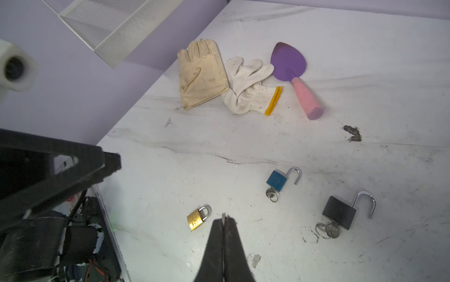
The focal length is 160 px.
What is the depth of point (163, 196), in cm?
33.3
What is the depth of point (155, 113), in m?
0.46
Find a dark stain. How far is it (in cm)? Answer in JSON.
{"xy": [352, 130], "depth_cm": 26.4}
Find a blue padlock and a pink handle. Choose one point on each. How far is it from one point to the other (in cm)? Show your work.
Blue padlock: at (277, 179), depth ~ 26.2 cm
Pink handle: at (313, 109), depth ~ 26.0 cm
Offset in the image plane ~ 12.4 cm
Depth offset = 26.2 - 26.0 = 0.2 cm
Straight-line distance = sqrt(offset in the image plane**2 + depth offset**2) = sqrt(12.4**2 + 0.2**2) = 12.4 cm
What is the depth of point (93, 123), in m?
0.50
